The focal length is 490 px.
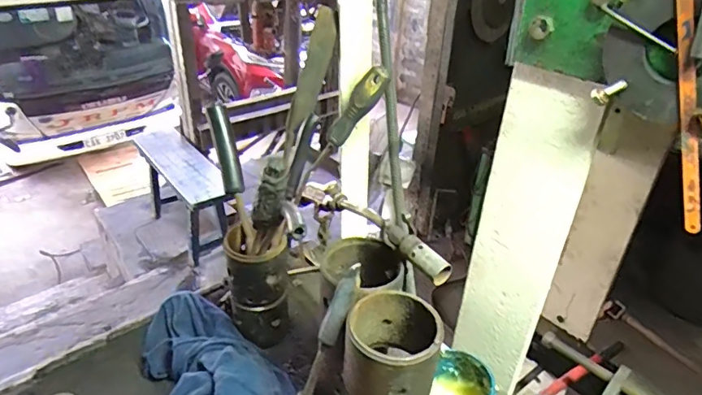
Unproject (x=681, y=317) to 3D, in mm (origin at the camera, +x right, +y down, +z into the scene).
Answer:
(1222, 443, 1807)

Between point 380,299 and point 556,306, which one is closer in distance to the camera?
point 380,299

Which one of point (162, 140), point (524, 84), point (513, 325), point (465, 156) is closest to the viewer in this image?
point (524, 84)

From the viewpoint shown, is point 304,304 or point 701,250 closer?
point 304,304

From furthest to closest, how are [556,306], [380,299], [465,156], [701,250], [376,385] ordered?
[465,156] → [701,250] → [556,306] → [380,299] → [376,385]

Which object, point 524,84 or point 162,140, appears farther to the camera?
point 162,140

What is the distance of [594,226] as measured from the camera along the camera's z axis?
3.007ft

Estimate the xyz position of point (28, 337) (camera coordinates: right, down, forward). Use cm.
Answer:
(-138.6, 60.2, 209.7)

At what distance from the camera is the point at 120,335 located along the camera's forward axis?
0.717 metres

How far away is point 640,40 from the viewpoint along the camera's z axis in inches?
19.07

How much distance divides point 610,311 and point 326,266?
0.931 meters

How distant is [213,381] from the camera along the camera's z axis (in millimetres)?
582

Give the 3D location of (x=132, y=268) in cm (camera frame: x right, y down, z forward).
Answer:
(-110.9, 36.1, 248.3)

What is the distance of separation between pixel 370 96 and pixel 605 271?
2.140 feet

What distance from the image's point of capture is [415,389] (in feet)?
1.454

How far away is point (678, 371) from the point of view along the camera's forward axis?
3.352ft

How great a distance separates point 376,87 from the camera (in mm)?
563

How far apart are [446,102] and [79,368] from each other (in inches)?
64.36

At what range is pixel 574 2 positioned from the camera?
1.748 feet

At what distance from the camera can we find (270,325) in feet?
2.248

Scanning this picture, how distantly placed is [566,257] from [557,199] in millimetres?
391

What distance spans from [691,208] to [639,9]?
20.5cm

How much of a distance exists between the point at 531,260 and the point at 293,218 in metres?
0.405
